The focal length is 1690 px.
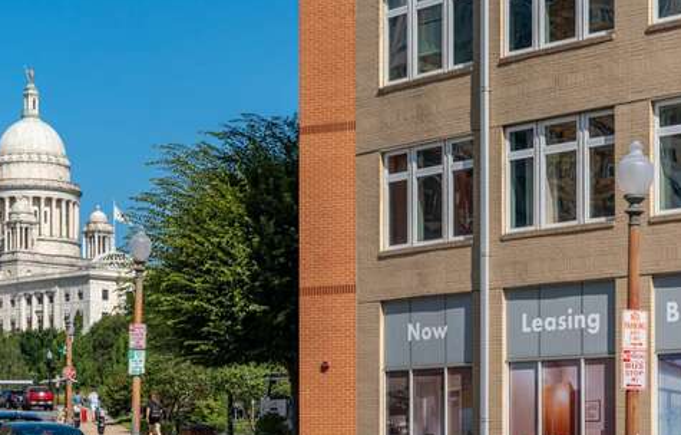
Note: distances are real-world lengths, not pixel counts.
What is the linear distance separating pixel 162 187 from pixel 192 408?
2651cm

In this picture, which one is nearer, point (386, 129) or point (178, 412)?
point (386, 129)

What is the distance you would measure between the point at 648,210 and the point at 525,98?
3.48 meters

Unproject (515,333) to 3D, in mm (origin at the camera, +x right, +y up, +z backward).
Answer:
(3099, -2058, -30080)

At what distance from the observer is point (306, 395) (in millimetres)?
34187

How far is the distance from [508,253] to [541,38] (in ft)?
12.7

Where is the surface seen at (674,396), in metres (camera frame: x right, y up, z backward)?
(5.34, -2.87, -27.20)

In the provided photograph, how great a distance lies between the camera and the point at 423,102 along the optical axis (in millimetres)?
32223

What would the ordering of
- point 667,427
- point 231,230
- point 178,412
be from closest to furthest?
1. point 667,427
2. point 231,230
3. point 178,412

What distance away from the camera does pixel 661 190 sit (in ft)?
91.3

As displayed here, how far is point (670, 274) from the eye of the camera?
2739 cm

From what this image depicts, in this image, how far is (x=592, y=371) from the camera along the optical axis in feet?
94.0

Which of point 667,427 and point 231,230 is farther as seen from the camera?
point 231,230

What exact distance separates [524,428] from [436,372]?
2.65 metres

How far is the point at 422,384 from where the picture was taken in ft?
106

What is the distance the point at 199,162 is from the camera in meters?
41.8

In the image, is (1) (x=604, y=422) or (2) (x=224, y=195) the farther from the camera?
(2) (x=224, y=195)

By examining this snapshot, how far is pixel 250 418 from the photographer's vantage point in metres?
68.6

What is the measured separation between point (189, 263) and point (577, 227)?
13194 mm

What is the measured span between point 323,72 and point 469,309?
640 cm

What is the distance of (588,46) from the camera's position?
29.0m

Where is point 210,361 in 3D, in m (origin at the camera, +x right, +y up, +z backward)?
(-3.10, -3.41, -40.28)

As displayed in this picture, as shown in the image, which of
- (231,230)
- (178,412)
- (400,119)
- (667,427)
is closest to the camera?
(667,427)
